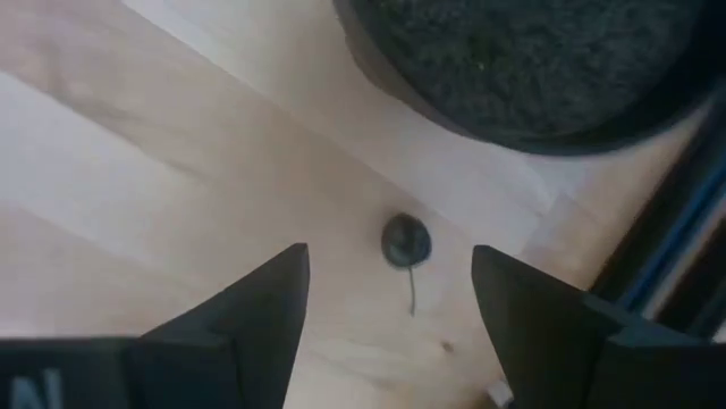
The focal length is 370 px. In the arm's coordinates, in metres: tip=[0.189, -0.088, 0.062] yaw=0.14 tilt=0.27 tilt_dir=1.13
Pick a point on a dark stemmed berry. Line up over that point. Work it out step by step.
Dark stemmed berry: pixel (405, 241)
Going straight down, the gripper lands at: (364, 218)
Offset right in the image ≈ 0.022 m
Offset up in the image ≈ -0.012 m
Image right, in the arm's axes = (cos(yaw), sin(yaw)) = (cos(0.14), sin(0.14)) = (0.990, 0.140)
Image up, in the arm's axes = (-sin(yaw), cos(yaw)) = (-0.140, 0.990)
Move = offset right × image right + offset up × image up = 0.022 × (0.990, 0.140) + (-0.012) × (-0.140, 0.990) = (0.023, -0.009) m
Goal = tip + move = (0.189, -0.088) + (0.023, -0.009) = (0.212, -0.097) m
Length of the move = √(0.023² + (-0.009)²) = 0.025 m
Lined up already (within 0.02 m)? 0.025 ≥ 0.02, so no
